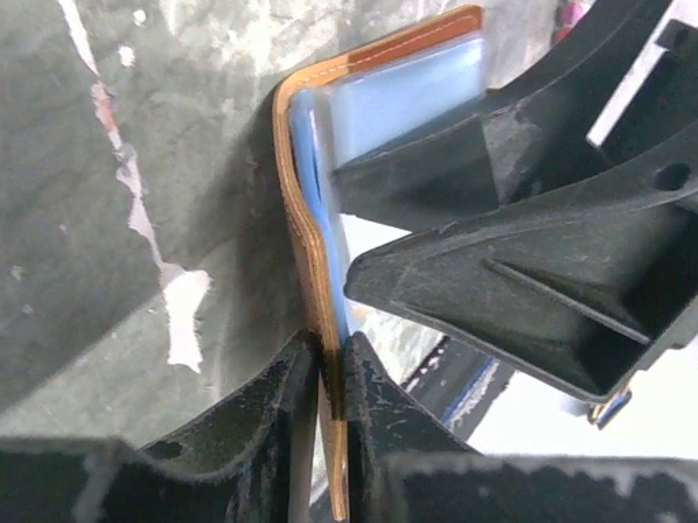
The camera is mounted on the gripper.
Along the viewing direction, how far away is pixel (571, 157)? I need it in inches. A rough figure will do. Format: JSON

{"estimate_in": 8}

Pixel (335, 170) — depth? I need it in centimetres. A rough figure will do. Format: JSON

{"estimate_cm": 18}

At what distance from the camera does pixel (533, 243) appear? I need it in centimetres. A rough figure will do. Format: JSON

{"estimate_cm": 15}

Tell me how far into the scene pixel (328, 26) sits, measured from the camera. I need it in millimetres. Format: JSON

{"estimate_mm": 178}

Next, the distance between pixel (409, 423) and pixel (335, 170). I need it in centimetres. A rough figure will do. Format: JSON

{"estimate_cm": 11}

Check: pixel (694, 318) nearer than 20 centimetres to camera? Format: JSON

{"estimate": true}

